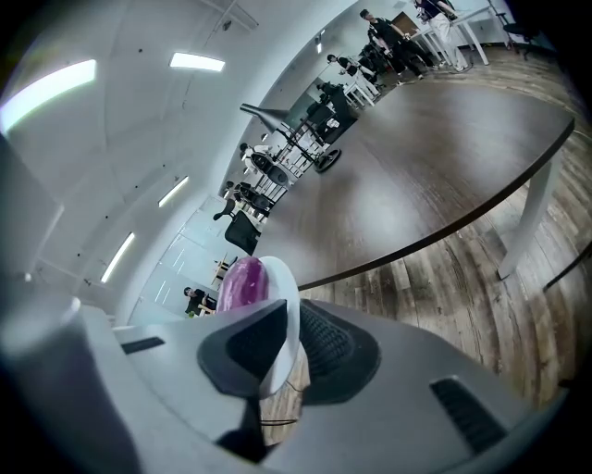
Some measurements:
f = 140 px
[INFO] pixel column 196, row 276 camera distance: 368.8 cm
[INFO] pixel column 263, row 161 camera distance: 244.1 cm
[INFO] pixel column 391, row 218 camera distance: 21.3 cm
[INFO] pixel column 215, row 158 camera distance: 391.1 cm
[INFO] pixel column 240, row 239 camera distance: 166.6 cm
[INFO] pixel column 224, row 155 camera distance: 385.4 cm
